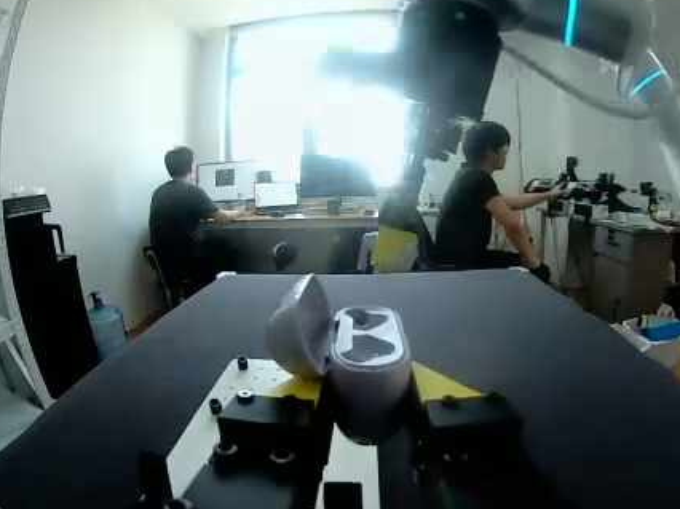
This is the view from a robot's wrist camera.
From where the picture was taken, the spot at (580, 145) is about 2.38 m away.
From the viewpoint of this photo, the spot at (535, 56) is 2.23 m away.
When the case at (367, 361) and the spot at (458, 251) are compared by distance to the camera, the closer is the case at (367, 361).
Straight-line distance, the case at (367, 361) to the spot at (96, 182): 2.32 m.
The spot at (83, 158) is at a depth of 1.58 m.
